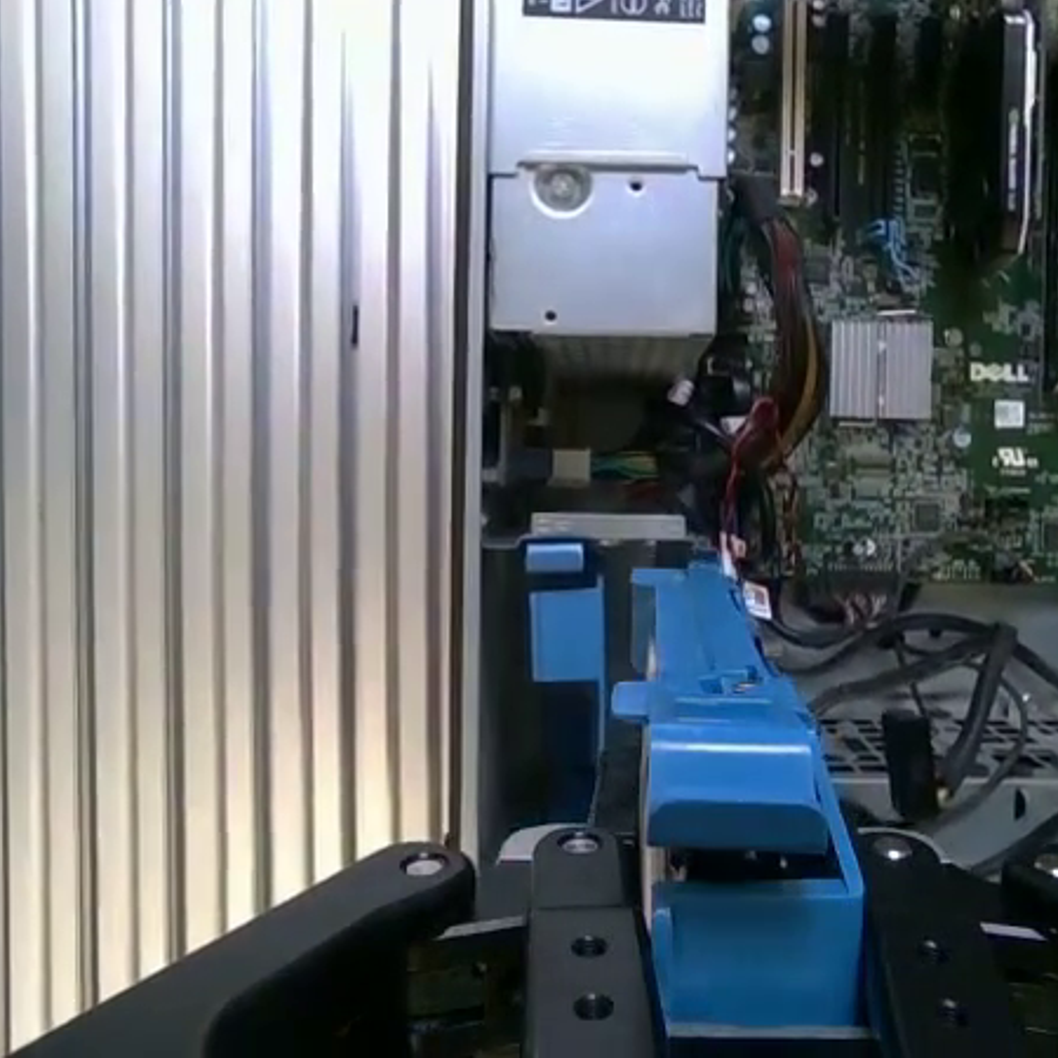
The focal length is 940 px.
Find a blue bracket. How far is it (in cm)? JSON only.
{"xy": [755, 953], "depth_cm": 9.8}
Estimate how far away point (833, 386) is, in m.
0.410
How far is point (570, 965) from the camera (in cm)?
8.6
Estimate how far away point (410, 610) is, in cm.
43.2
